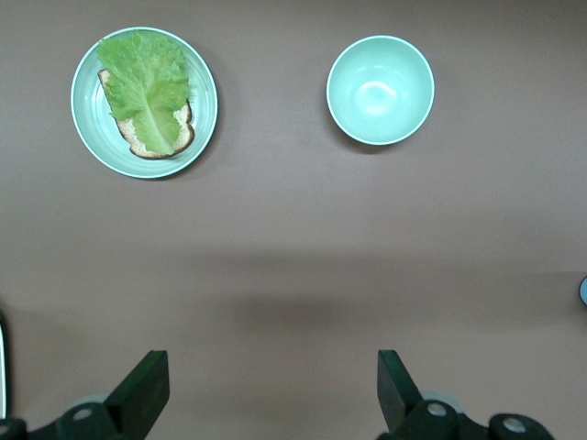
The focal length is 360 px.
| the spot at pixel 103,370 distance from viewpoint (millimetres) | 545 |
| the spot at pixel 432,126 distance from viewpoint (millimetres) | 498 |
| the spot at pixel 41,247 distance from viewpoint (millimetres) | 524 |
